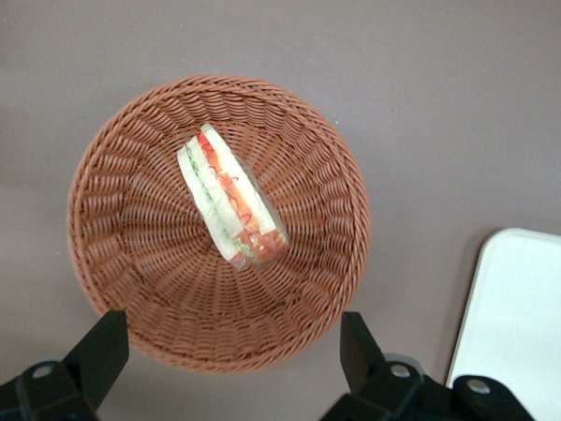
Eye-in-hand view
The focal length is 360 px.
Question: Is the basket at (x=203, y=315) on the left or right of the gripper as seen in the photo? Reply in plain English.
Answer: In the photo, the basket is found to the left of the gripper.

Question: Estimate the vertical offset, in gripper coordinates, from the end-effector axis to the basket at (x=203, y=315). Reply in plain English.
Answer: The TCP, moving up or down in the gripper frame to center on the basket at (x=203, y=315), needs to go 0.114 metres down.

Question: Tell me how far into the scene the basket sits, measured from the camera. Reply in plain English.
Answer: In this image, the depth of the basket is roughly 0.404 metres.

